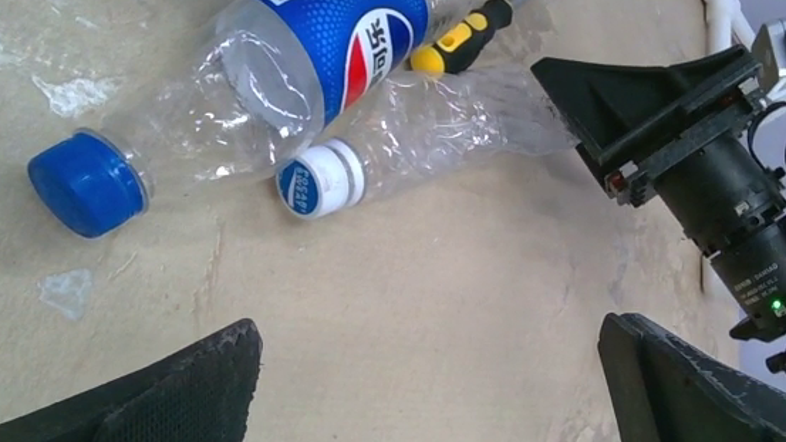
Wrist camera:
Imagine looking back at the camera from the far side of the scene. Would the blue cap at pixel (81,174) be on your right or left compared to the bottle at pixel (307,40)?
right
If the gripper visits the blue cap at pixel (81,174) and then comes home, is the homeward part of the trip rightward as seen from the wrist camera?
yes
